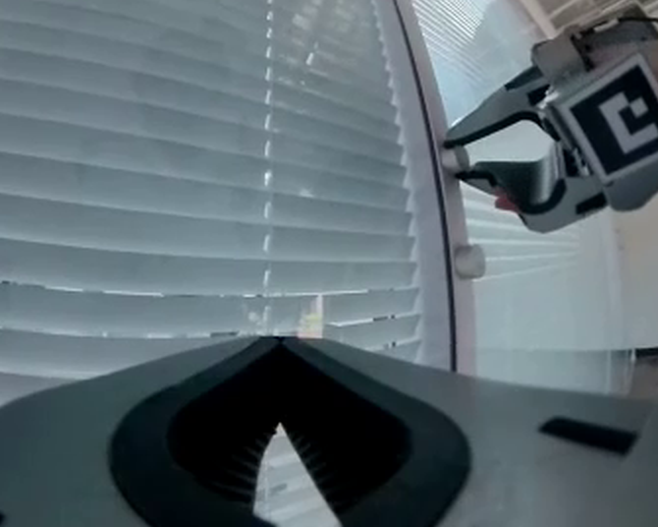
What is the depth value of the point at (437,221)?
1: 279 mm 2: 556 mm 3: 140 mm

1

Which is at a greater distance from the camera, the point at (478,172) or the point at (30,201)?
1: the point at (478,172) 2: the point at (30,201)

1

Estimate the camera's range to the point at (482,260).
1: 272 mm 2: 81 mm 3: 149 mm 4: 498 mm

1

